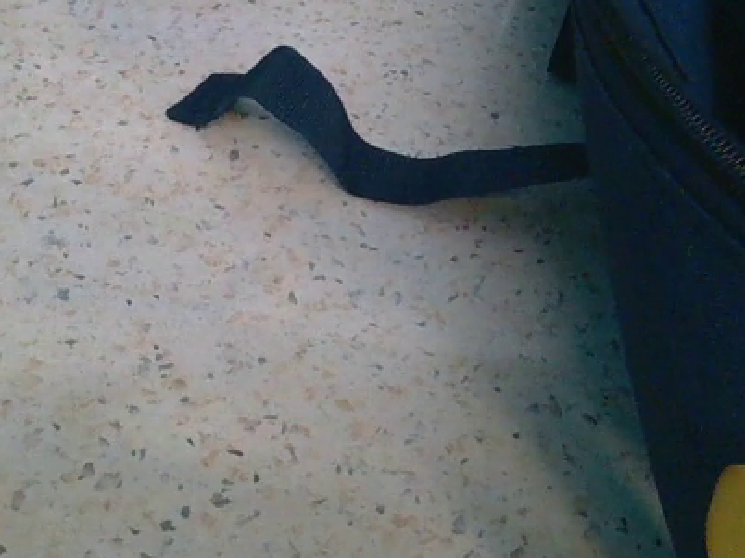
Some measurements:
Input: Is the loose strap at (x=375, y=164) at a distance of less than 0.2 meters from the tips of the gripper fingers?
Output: Yes.
